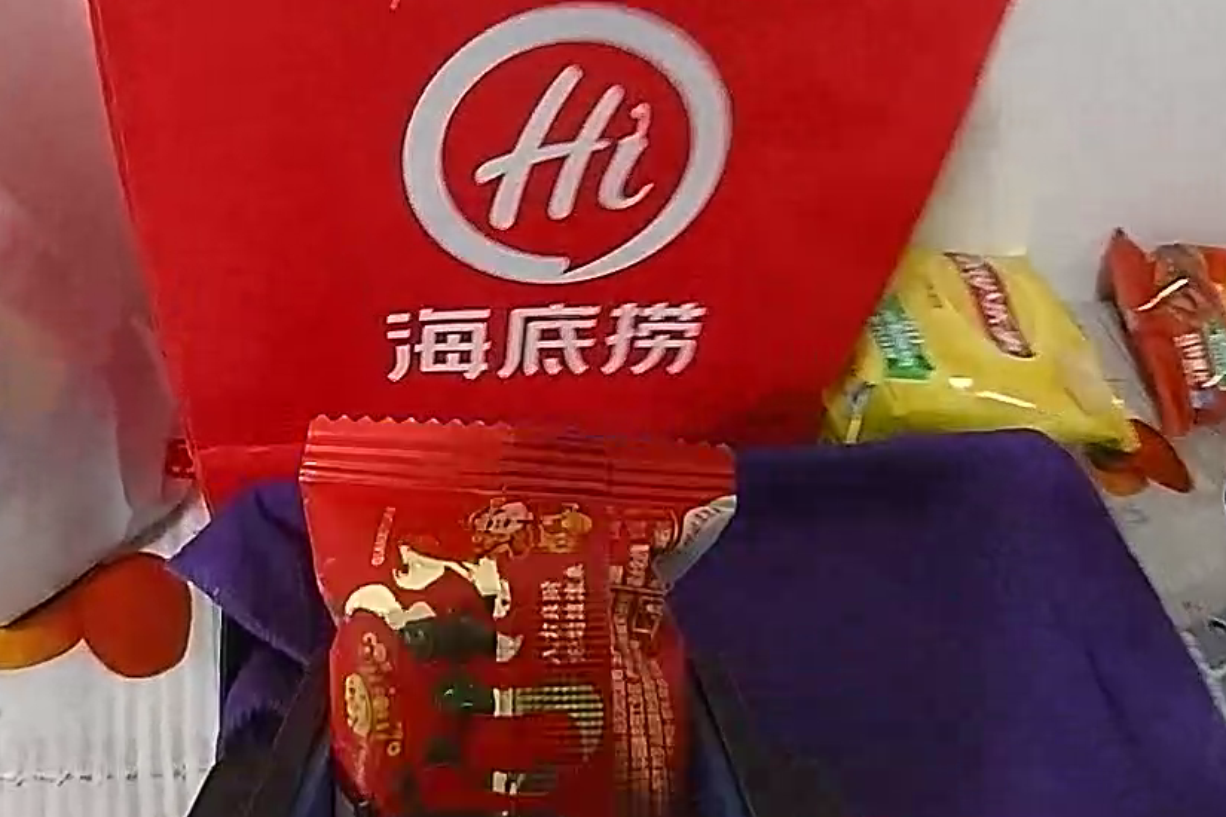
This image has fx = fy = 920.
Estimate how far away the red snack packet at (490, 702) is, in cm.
10.4
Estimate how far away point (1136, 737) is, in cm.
26.8
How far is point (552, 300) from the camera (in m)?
0.259
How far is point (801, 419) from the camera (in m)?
0.320
